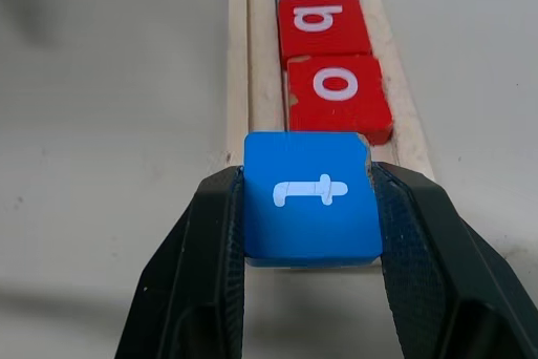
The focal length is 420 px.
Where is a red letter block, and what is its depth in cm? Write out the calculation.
Position in the image: (335, 92)
Opposite edges: (288, 102), (385, 99)
Size in the image = √((385 - 288)² + (102 - 99)²) = 97 px
Real size ≈ 2.9 cm
Depth = focal length · real size / size in the image = 420 · 2.9 / 97 = 12.6 cm
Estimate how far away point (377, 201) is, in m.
0.090
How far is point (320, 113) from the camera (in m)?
0.123
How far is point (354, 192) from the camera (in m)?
0.092
